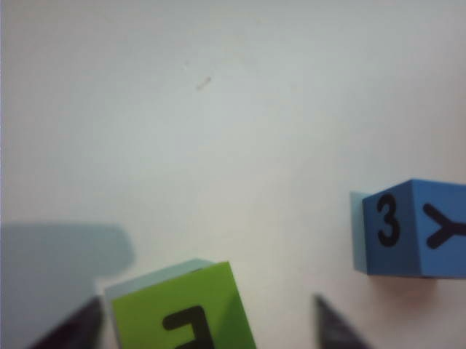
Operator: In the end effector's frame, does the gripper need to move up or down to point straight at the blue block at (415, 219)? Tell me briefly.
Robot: It's down in the gripper's frame.
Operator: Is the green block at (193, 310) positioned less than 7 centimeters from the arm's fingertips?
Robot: yes
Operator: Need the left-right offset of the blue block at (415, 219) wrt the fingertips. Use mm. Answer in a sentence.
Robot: The left/right gap between the gripper fingers and the blue block at (415, 219) measures 100 millimeters to the right.
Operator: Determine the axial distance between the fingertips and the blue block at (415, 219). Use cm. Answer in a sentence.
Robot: Depth-wise, along the approach, the blue block at (415, 219) lies in front of the fingers by 7.7 centimeters.
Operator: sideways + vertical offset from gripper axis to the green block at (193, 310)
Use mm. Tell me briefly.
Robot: You'd move 10 millimeters to the left and 39 millimeters down.
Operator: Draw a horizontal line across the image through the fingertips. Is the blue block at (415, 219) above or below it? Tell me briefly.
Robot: The blue block at (415, 219) appears above the fingertips in the image.
